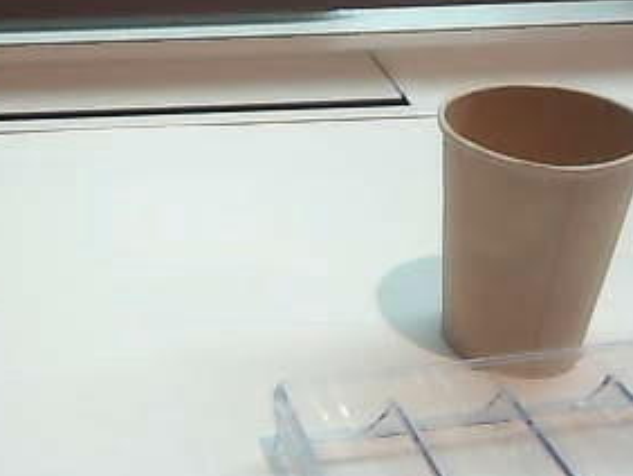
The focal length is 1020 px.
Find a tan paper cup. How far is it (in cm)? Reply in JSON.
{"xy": [589, 144], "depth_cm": 38.6}
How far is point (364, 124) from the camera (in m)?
0.591
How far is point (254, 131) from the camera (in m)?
0.585
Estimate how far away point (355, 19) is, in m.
0.763
